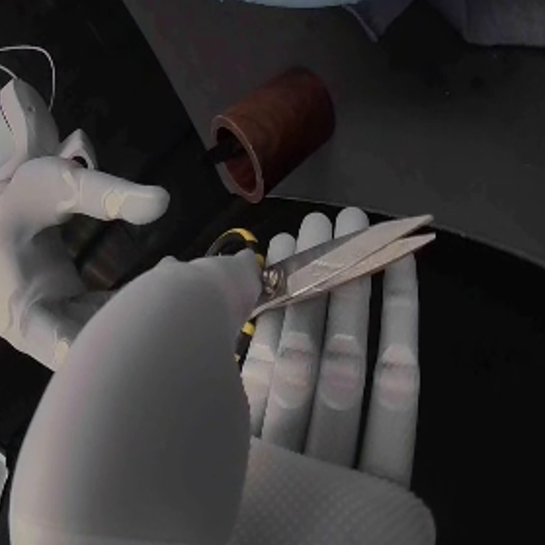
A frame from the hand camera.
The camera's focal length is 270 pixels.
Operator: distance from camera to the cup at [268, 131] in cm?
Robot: ~22.1 cm.
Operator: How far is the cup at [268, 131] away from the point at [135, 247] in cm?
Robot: ~92.2 cm.
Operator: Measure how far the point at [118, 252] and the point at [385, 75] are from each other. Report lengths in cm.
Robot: ~102.2 cm.
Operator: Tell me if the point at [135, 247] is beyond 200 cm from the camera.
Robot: No.
